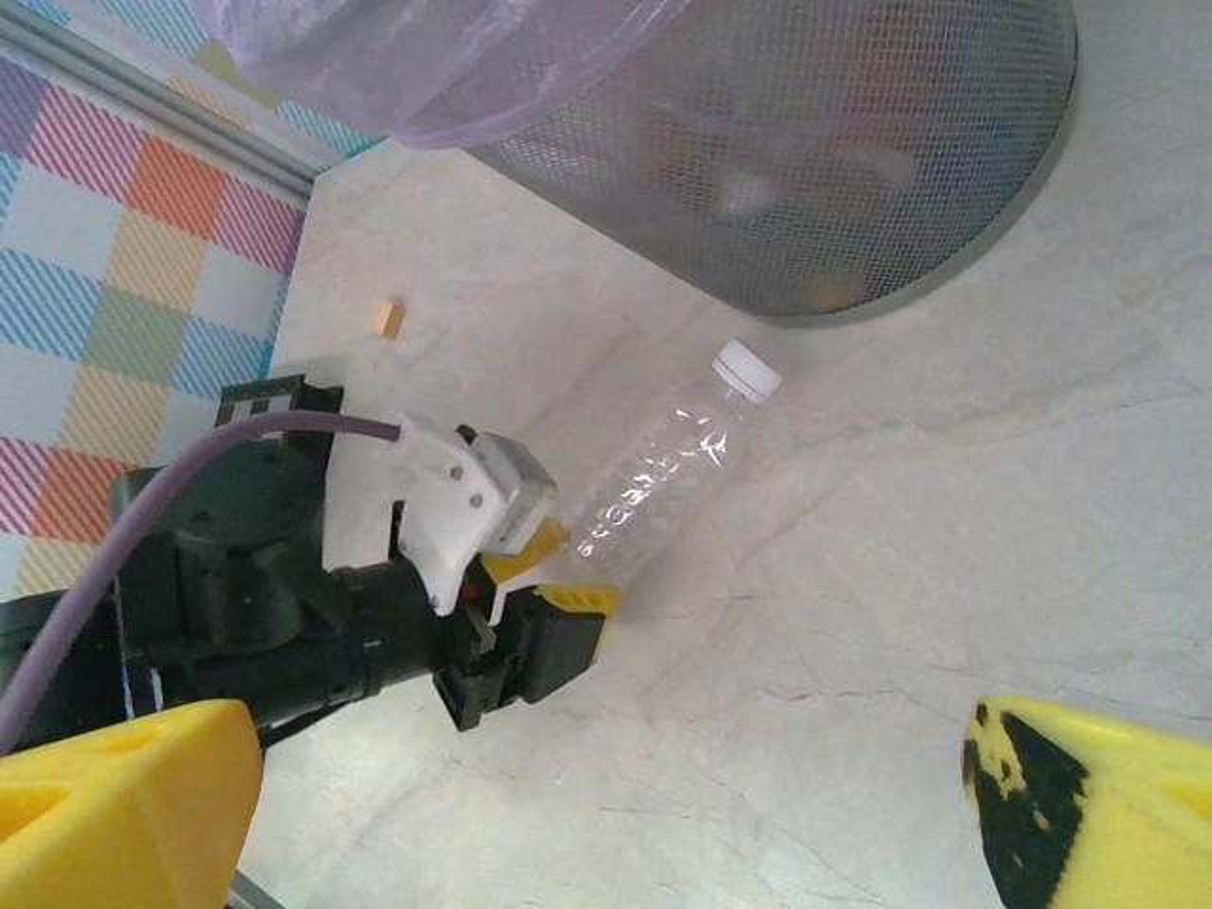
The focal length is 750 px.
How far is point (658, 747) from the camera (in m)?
0.39
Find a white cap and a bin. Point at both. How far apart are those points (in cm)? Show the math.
White cap: at (745, 370), depth ≈ 39.6 cm
Bin: at (815, 152), depth ≈ 25.1 cm
Offset across the image ≈ 5.7 cm
Depth offset = 39.6 - 25.1 = 14.5 cm
Total distance = √(offset across the image² + depth offset²) = √(5.7² + 14.5²) = 15.6 cm
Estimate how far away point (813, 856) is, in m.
0.33
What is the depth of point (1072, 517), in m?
0.29
